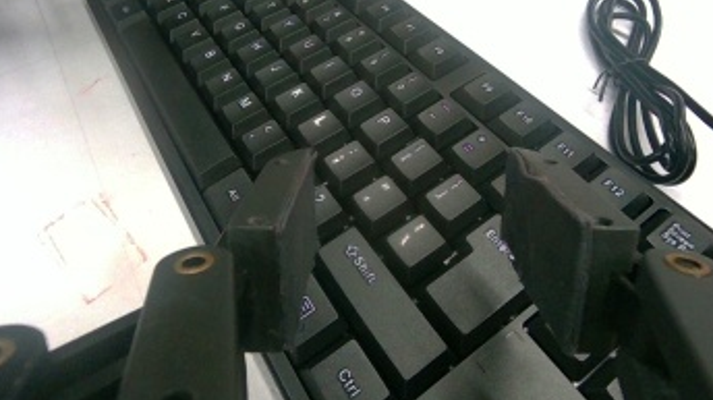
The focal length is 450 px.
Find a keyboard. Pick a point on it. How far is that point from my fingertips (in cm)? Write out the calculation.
Where the fingertips would meet: pixel (405, 185), depth ≈ 11.2 cm
Keyboard: pixel (280, 59), depth ≈ 20.1 cm
Forward = object depth − fingertip depth = 20.1 − 11.2 = 8.9 cm
Right of the fingertips ≈ -4.9 cm
Down from the fingertips ≈ -5.1 cm
Distance = √(forward² + right² + down²) = √(8.9² + (-4.9)² + (-5.1)²) = 11.4 cm
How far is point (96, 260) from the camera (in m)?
0.163
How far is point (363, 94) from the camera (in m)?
0.174
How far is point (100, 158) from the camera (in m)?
0.193
